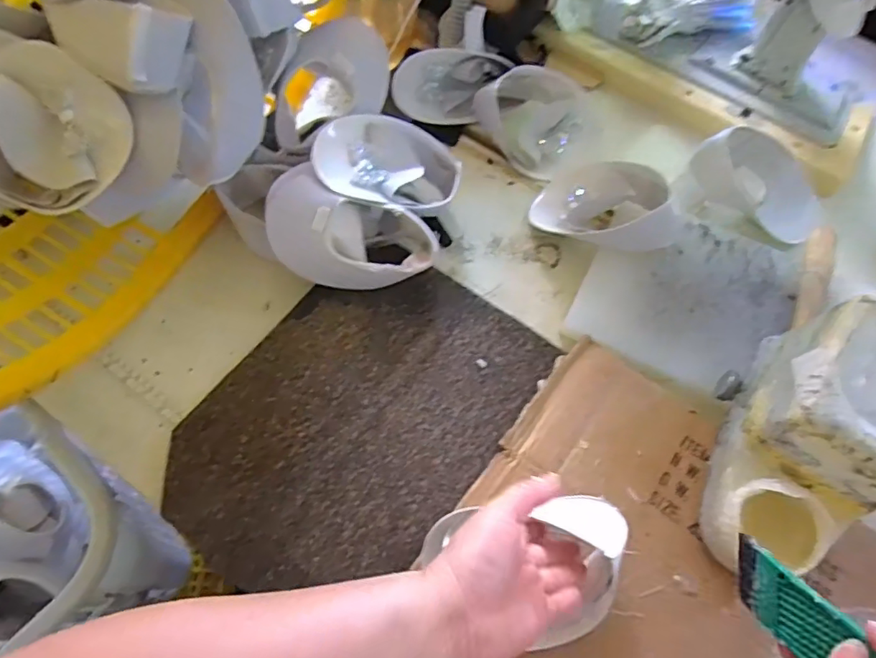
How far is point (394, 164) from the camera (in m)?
0.536
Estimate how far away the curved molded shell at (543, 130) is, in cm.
64.7
